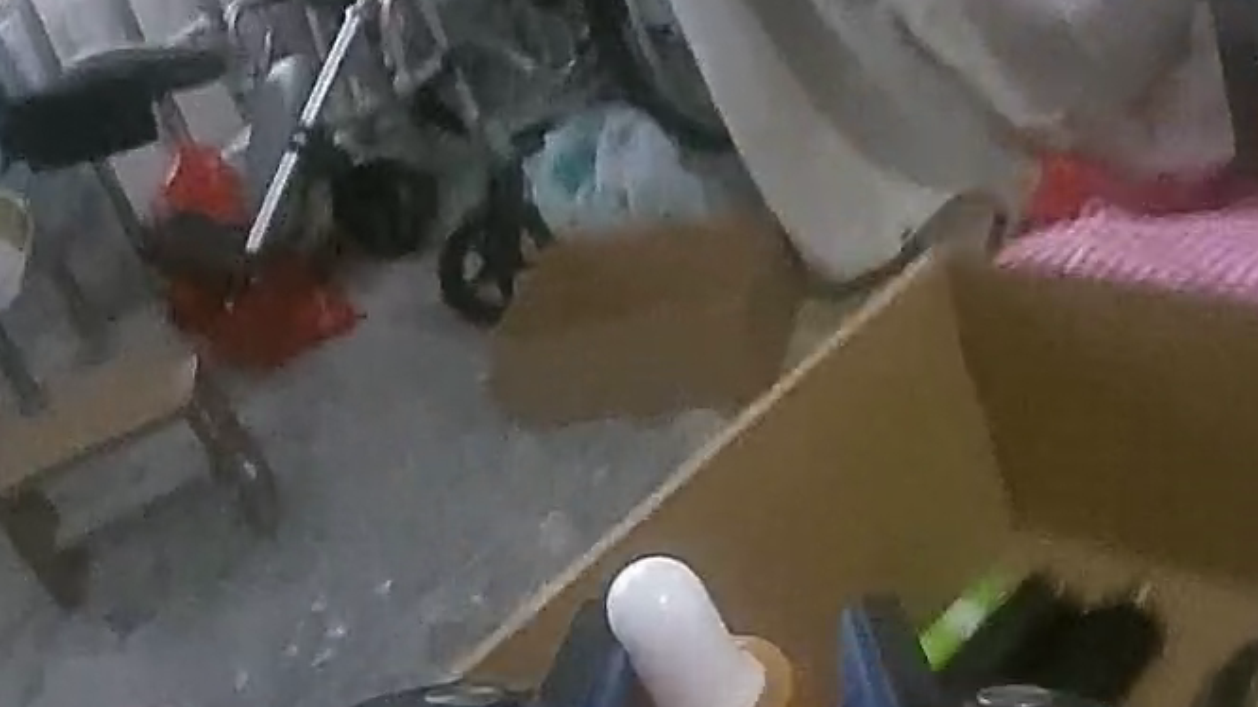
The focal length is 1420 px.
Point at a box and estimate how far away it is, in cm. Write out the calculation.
Pixel: (629, 316)
Opposite edges: (493, 338), (797, 304)
Size in pixels = sqrt((797 - 493)^2 + (338 - 304)^2) = 306 px
Actual size ≈ 33.3 cm
Distance = focal length * actual size / size in pixels = 1420 * 33.3 / 306 = 154.5 cm
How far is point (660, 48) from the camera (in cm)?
174.4
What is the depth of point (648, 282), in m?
1.524
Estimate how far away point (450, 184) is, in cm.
191.3
